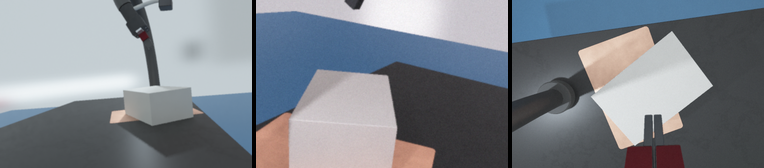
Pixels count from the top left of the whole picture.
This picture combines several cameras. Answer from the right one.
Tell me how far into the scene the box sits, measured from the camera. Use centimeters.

Approx. 26.0 centimetres.

